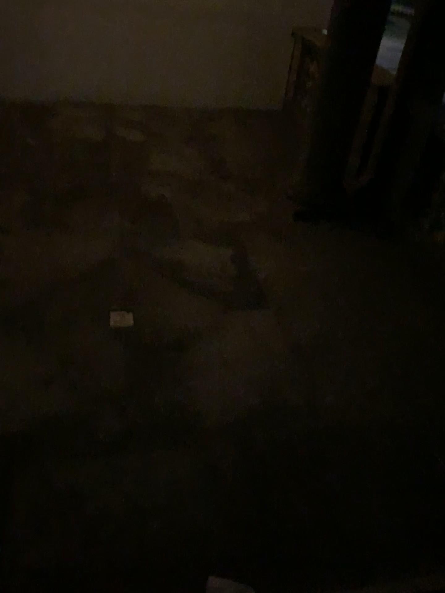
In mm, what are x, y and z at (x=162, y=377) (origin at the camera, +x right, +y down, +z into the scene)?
(-322, 475, 2660)

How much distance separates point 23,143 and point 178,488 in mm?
4065

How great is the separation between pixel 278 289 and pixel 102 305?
120cm

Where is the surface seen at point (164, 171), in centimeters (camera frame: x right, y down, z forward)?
(-56, -116, 478)

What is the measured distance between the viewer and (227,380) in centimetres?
269

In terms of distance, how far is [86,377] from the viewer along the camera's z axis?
2600mm

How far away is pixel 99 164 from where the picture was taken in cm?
474

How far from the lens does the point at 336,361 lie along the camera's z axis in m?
2.90

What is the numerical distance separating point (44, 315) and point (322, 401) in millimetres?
1702

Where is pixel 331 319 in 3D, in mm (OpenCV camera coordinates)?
(719, 193, 3205)

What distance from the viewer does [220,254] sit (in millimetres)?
3703

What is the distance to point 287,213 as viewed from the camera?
4.36m

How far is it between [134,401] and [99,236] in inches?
64.6

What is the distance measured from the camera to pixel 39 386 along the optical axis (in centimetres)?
252

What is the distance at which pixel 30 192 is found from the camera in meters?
4.19

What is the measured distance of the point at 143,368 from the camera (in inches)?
106

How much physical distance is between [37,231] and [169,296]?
49.3 inches
